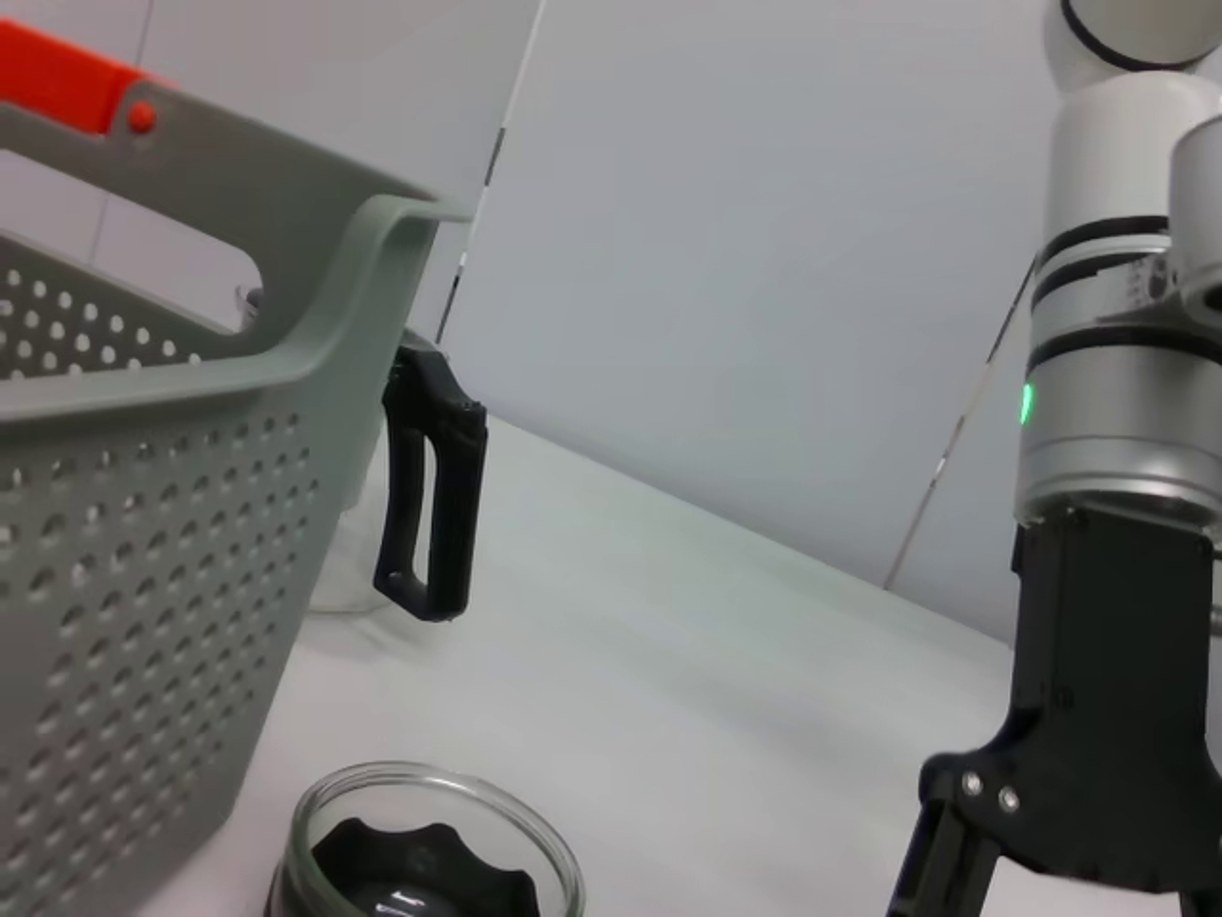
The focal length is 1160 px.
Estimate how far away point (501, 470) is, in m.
0.781
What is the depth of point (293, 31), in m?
0.620
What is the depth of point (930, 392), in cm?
84.1
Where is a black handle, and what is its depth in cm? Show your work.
Position in the image: (426, 405)
Edge pixels: (424, 620), (438, 352)
Size in pixels = √((438 - 424)² + (620 - 352)²) = 268 px
Physical size ≈ 11.0 cm
Depth = focal length · physical size / size in pixels = 1160 · 11.0 / 268 = 47.6 cm
